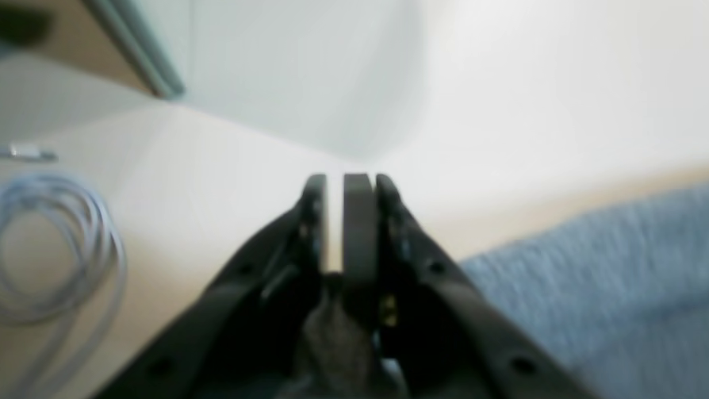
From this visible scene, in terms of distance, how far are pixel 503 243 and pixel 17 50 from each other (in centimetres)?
38.9

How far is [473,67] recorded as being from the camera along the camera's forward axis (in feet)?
0.998

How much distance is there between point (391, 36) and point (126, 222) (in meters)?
0.225

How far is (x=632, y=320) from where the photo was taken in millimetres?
243

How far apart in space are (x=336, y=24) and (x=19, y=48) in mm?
249

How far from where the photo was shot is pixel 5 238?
28.3 centimetres

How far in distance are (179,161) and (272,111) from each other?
0.237 ft

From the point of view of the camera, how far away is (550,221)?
26.2 cm

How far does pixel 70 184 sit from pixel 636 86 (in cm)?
38.5

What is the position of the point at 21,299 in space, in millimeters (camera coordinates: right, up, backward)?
(-214, -64, -267)

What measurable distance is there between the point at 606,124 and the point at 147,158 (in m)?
0.306

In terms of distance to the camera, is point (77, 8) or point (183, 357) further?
point (77, 8)

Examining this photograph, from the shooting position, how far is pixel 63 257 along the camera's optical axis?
0.275 m

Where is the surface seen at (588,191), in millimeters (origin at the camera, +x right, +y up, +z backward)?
(144, 4, -267)

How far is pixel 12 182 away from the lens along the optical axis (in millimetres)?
296

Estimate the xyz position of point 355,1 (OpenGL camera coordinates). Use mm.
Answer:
(1, 148, -332)

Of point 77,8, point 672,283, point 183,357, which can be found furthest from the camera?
point 77,8

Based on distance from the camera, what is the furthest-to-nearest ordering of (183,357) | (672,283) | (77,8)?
1. (77,8)
2. (672,283)
3. (183,357)

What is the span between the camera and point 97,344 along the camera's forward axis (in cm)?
25.5

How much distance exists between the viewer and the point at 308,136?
296mm

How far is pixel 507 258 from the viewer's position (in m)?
0.256

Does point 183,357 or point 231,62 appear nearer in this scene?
point 183,357
